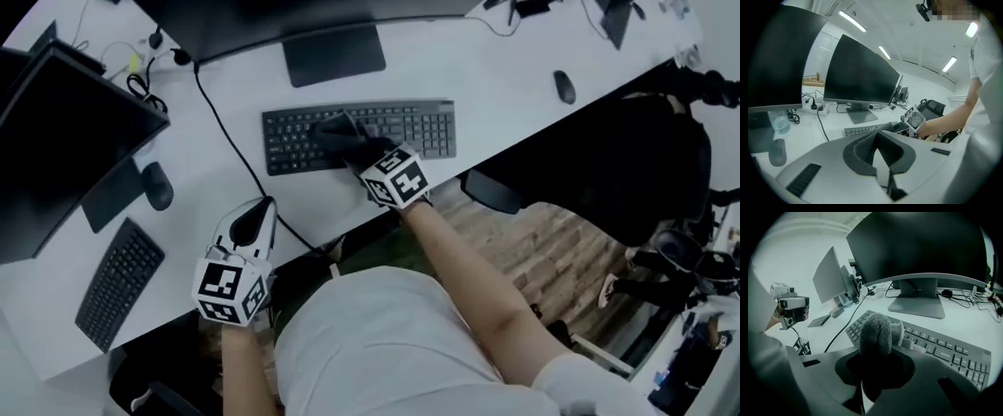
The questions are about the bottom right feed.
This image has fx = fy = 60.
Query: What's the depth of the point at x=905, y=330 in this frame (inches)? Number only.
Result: 5.1
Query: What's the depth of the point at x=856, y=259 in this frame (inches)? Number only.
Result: 9.7
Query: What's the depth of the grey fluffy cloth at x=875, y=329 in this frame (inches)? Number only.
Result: 2.6
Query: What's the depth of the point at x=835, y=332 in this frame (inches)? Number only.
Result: 9.5
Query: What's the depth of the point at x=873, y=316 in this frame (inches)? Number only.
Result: 2.8
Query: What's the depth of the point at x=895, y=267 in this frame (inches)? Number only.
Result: 7.3
